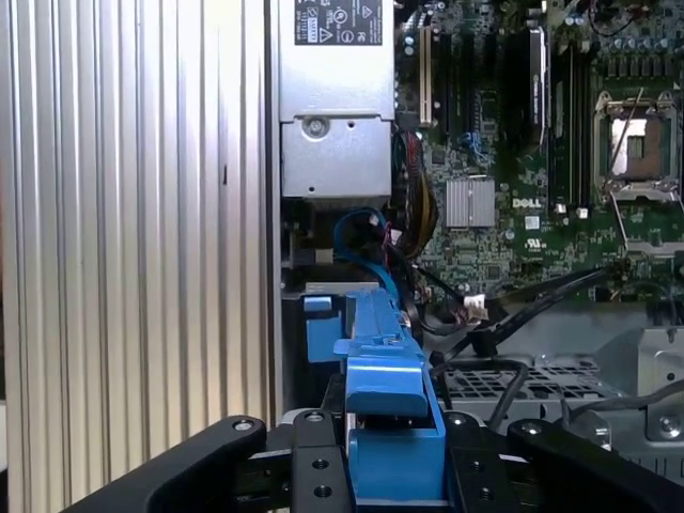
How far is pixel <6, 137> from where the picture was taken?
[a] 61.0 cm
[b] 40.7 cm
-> b
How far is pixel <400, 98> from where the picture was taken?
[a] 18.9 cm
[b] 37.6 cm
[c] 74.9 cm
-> b
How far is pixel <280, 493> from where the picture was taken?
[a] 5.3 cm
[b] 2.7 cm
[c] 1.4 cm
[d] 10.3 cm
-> d
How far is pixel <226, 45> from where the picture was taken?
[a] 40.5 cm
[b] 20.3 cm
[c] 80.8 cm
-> a
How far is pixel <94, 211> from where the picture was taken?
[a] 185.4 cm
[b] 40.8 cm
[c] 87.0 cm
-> b
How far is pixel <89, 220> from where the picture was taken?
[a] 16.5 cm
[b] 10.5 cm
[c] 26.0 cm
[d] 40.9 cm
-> d
